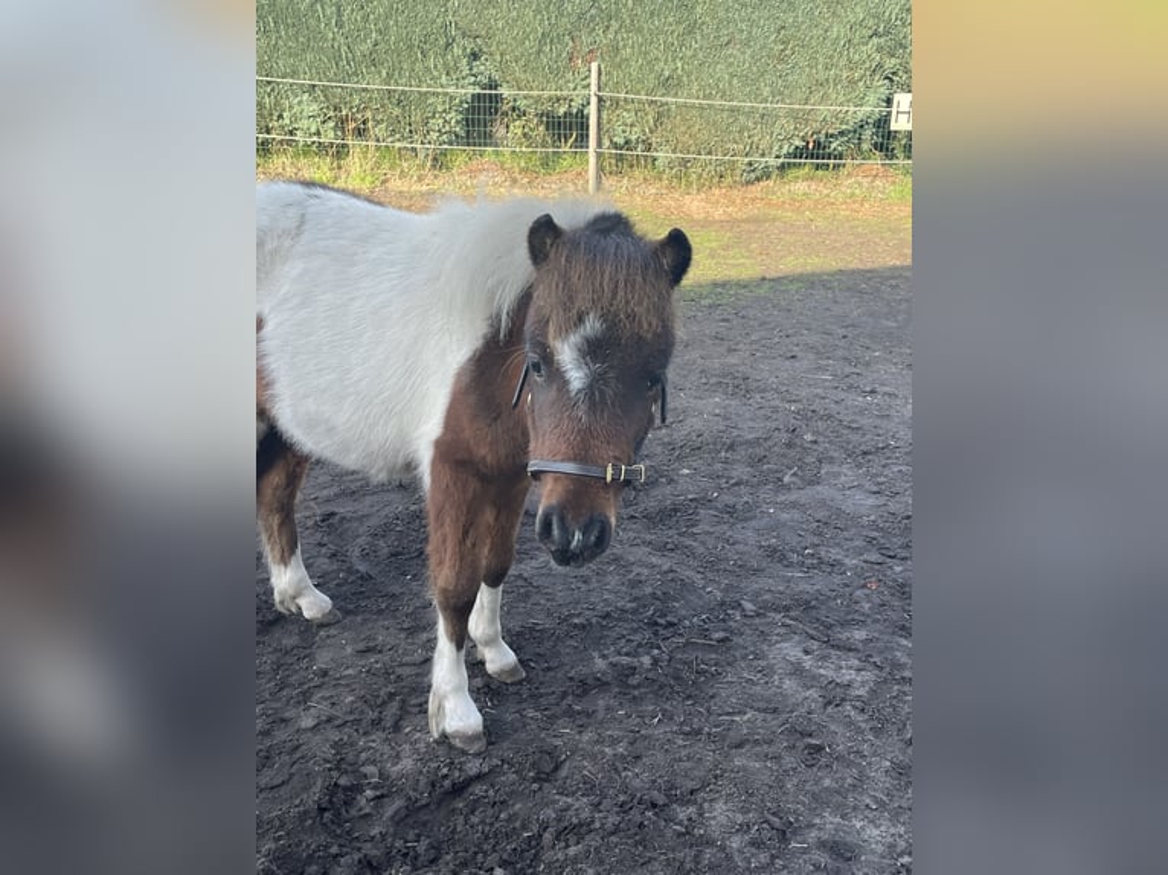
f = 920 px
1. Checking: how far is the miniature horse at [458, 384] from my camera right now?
1.332 metres
